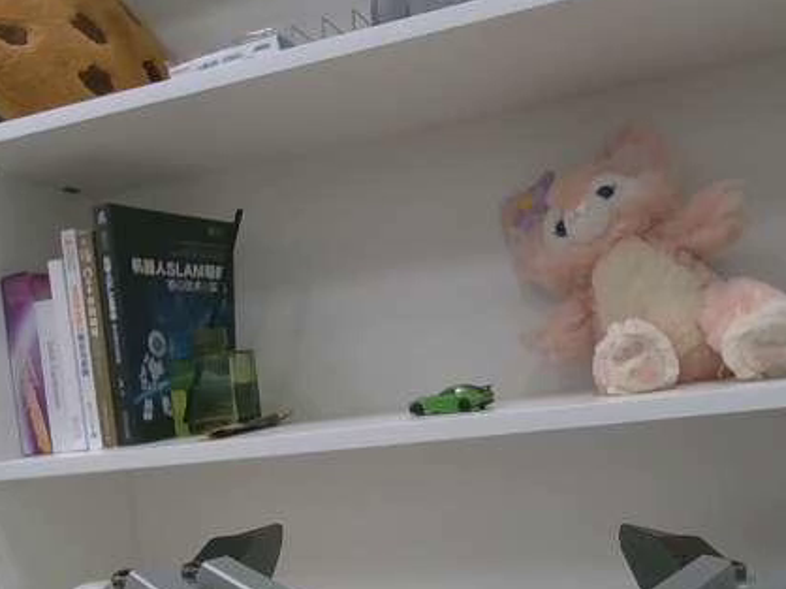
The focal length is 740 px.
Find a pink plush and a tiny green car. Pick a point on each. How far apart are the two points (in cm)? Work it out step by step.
Pink plush: at (645, 275), depth ≈ 70.0 cm
Tiny green car: at (452, 401), depth ≈ 67.7 cm
Gap in the image plane ≈ 22.0 cm
Depth gap = 70.0 - 67.7 = 2.3 cm
Total distance = √(gap in the image plane² + depth gap²) = √(22.0² + 2.3²) = 22.1 cm
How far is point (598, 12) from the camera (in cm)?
61.6
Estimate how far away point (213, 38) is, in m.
0.946
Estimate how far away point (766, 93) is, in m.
0.767
